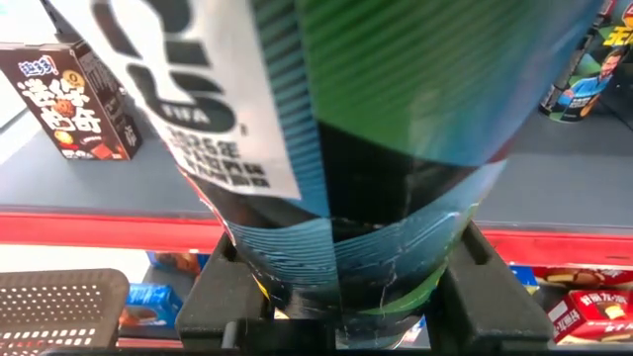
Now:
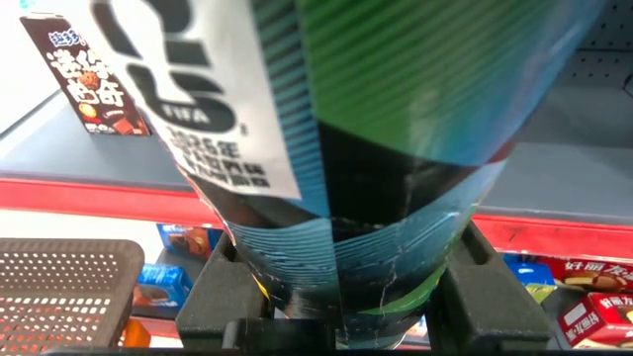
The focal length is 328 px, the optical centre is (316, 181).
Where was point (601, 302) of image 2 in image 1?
[581, 299]
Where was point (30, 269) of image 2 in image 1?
[9, 304]
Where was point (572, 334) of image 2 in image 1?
[555, 331]
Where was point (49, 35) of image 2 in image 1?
[19, 65]
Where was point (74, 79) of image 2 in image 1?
[48, 107]
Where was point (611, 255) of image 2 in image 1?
[586, 262]
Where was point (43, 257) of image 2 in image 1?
[22, 291]
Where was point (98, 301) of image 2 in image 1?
[82, 331]
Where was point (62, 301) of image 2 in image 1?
[45, 333]
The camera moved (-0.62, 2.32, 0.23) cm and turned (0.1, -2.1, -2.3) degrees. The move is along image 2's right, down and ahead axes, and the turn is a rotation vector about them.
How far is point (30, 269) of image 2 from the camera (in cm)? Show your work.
Match in image 1: (9, 304)
Lens distortion: small
Corrected for the turn = (9, 304) rotated by (-0.1, 2.1, 2.3) degrees = (26, 289)
Shift in y = 289 - 269 = 20 px
Pixels from centre = 289 - 181 = 108 px
Depth = (focal length · move down - pixels from centre · move ahead) / shift = (328 · 2.32 - 108 · 0.23) / 20 = (760.96 - 24.84) / 20 = 736.12 / 20 = 36.8 cm
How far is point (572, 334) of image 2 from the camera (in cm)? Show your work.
Match in image 1: (555, 331)
Lens distortion: small
Corrected for the turn = (555, 331) rotated by (-0.1, 2.1, 2.3) degrees = (568, 346)
Shift in y = 346 - 334 = 12 px
Pixels from centre = 346 - 181 = 165 px
Depth = (focal length · move down - pixels from centre · move ahead) / shift = (328 · 2.32 - 165 · 0.23) / 12 = (760.96 - 37.95) / 12 = 723.01 / 12 = 60.3 cm
